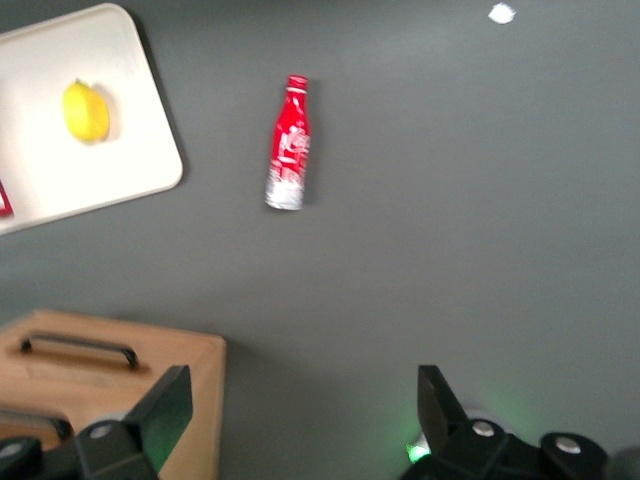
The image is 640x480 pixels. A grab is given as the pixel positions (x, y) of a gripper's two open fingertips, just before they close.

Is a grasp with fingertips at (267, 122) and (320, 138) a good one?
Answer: Yes

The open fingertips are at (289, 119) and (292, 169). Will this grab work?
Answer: No

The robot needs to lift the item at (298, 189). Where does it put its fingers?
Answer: [[267, 141], [315, 148]]

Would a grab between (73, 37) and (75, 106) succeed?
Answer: No

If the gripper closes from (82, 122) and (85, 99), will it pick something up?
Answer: No

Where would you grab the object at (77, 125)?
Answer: [[85, 78], [94, 144]]

